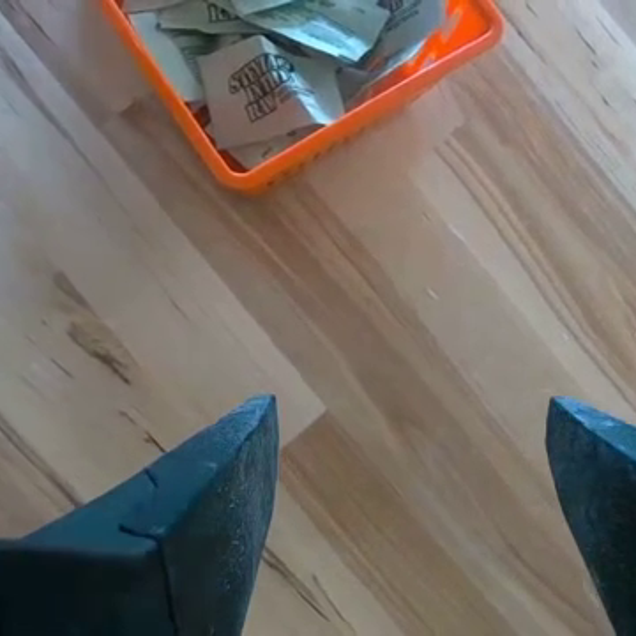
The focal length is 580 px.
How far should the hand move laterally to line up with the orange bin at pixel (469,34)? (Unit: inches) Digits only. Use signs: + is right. 1.0
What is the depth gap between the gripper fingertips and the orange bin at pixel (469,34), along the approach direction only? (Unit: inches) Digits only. 5.0
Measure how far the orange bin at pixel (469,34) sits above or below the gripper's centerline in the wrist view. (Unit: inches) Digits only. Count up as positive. 3.1
